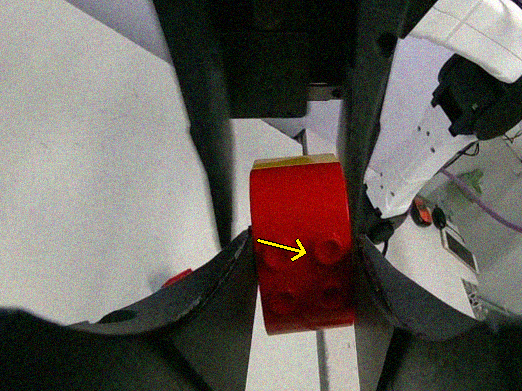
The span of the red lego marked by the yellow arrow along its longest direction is 5.8 cm.
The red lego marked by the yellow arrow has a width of 3.0 cm.
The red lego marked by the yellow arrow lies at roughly 13.1 cm from the camera.
